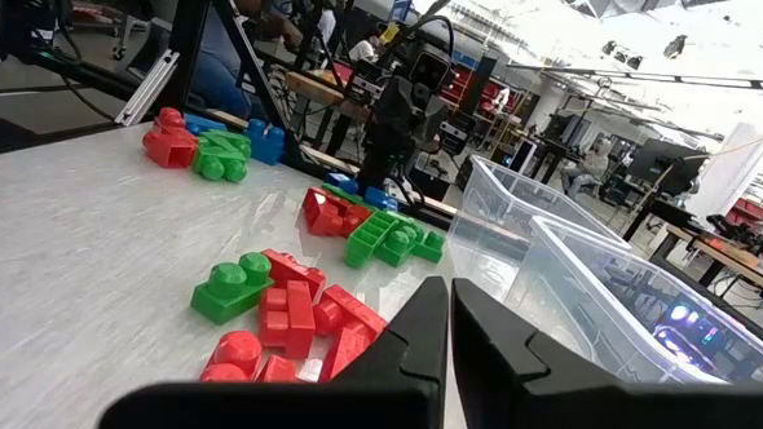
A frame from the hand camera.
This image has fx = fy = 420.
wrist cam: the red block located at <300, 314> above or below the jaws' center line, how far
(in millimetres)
119 down
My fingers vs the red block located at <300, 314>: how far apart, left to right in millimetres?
92 left
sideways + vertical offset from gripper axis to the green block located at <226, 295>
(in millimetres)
149 left and 104 down
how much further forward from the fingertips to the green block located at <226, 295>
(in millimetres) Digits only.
191
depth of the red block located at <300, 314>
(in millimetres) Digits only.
326
